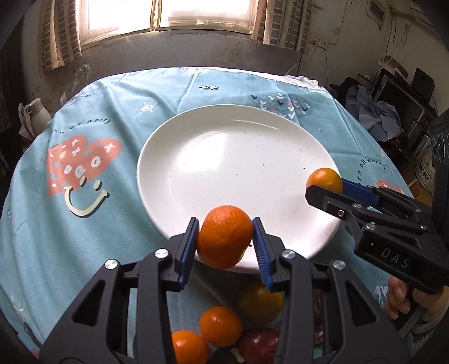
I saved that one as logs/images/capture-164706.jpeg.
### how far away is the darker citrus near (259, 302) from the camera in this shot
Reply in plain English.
10.7 cm from the camera.

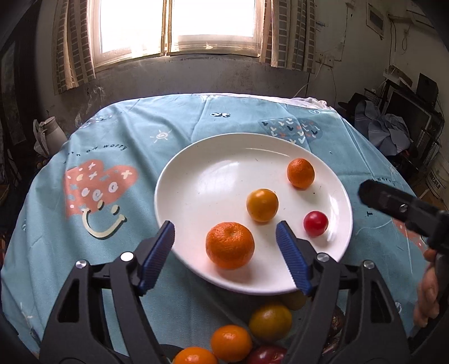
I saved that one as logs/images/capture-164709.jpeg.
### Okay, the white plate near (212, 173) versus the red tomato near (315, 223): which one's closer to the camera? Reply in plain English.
The red tomato is nearer the lens.

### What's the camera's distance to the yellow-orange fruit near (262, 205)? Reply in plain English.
18.2 cm or so.

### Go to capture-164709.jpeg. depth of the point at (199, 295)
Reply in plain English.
The depth is 13.9 cm.

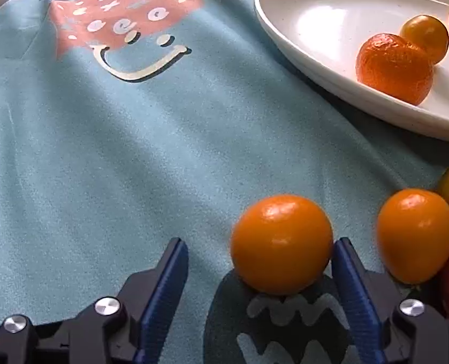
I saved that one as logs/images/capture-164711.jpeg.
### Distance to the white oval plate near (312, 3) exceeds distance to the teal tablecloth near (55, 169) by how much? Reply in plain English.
8.7 cm behind.

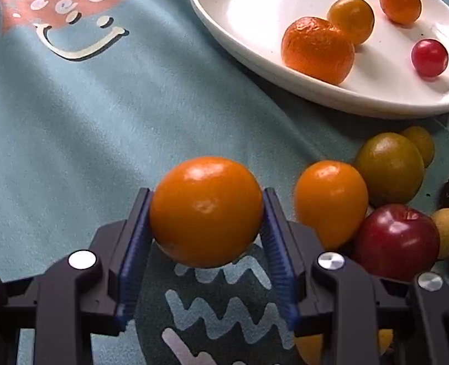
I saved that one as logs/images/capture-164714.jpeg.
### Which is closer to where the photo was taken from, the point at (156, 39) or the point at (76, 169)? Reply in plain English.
The point at (76, 169) is the nearer one.

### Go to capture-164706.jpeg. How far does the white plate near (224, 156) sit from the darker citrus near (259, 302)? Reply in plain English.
~18.0 cm

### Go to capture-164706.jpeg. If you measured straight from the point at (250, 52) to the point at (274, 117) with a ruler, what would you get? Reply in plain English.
Just about 86.3 cm.

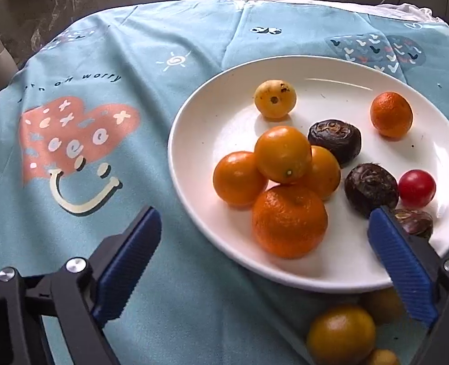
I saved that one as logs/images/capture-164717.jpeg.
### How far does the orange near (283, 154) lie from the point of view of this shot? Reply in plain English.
Its depth is about 15.7 cm.

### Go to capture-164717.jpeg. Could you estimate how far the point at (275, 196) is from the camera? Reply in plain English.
About 15.9 cm.

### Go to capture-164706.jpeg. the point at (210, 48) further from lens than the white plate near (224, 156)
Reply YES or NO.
YES

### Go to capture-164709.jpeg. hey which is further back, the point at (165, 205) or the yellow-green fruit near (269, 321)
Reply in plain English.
The point at (165, 205) is more distant.

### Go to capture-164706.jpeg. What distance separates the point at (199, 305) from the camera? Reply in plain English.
Roughly 12.2 cm.

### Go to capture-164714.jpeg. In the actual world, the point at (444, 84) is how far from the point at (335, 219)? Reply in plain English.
Close to 17.1 cm.

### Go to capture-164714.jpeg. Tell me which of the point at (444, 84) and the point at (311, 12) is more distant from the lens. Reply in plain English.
the point at (311, 12)

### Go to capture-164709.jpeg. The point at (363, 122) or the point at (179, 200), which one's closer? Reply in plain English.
The point at (179, 200) is nearer the lens.

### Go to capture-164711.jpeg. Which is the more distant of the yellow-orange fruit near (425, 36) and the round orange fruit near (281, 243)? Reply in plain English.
That's the yellow-orange fruit.

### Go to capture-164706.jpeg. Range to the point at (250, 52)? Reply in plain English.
I'd say 82.9 cm.

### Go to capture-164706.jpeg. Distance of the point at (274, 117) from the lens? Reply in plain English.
The depth is 27.4 cm.

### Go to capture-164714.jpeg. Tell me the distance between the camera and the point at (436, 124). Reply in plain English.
It's roughly 20.3 cm from the lens.

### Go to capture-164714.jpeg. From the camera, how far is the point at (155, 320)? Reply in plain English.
Around 13.2 cm.

